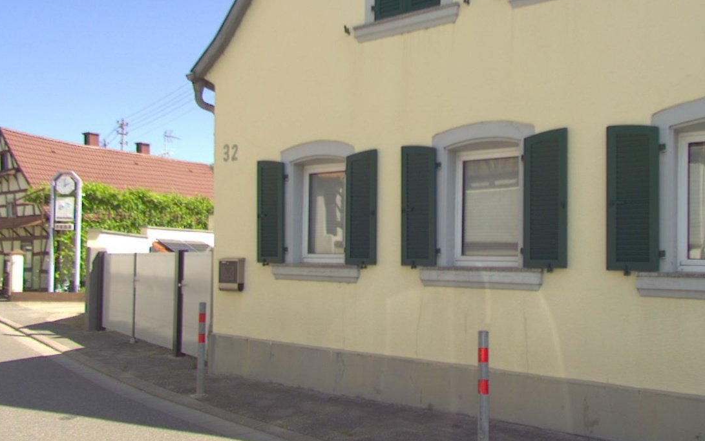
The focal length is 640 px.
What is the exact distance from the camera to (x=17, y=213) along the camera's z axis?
98.6ft

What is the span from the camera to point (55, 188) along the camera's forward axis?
76.1ft

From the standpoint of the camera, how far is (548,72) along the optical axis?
5716 mm

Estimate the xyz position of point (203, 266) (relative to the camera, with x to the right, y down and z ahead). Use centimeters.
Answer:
(-205, 63, 919)

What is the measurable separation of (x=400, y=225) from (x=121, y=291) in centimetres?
758

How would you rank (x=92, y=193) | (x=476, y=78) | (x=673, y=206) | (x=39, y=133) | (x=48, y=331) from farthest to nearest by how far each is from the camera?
1. (x=39, y=133)
2. (x=92, y=193)
3. (x=48, y=331)
4. (x=476, y=78)
5. (x=673, y=206)

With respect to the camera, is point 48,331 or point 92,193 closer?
point 48,331

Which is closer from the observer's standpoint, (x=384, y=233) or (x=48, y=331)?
(x=384, y=233)

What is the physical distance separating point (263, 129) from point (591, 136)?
4053mm

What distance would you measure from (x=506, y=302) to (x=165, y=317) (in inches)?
250

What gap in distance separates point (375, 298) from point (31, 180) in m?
23.0

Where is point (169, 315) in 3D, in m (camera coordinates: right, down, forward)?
(-2.84, 1.46, 10.34)

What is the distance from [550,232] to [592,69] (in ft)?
4.62

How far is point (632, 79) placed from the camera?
522cm

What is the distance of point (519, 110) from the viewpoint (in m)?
5.87

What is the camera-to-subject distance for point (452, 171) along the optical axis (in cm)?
649

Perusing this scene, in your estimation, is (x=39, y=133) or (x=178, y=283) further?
(x=39, y=133)

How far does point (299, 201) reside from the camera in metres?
7.84

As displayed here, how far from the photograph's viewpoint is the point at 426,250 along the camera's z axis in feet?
20.9

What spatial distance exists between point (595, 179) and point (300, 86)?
3.70 meters

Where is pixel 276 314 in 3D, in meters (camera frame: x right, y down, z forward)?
(-0.88, 1.09, 7.74)

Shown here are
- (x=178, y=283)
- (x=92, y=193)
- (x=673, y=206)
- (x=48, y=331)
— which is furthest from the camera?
(x=92, y=193)

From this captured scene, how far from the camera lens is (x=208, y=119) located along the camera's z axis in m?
8.50
